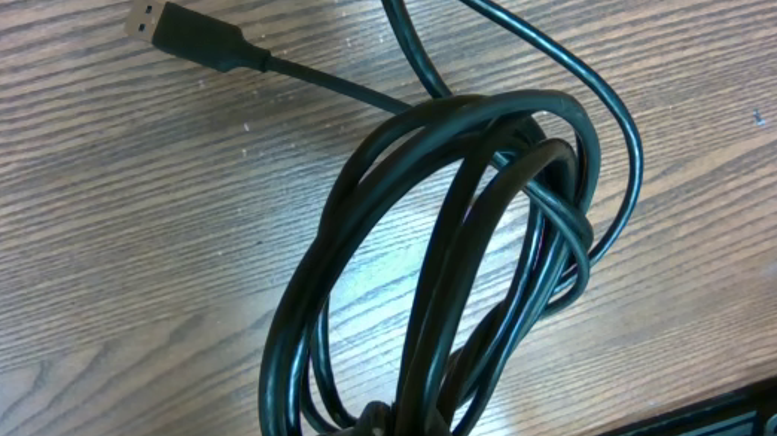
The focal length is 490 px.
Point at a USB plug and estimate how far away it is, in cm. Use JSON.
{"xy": [185, 33], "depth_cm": 17.0}
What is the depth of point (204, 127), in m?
0.195
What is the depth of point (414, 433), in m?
0.080
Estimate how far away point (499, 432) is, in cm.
33.3
